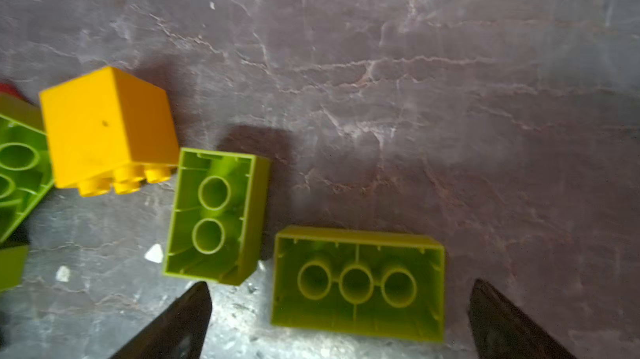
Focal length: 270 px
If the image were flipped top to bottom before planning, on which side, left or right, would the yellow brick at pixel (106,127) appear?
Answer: left
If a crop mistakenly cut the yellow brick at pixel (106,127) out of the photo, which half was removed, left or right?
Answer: left
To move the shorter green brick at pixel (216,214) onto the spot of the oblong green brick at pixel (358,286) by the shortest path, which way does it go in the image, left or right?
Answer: right
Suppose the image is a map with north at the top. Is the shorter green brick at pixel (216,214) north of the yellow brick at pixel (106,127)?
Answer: no
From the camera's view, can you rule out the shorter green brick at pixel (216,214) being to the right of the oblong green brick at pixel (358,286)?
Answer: yes
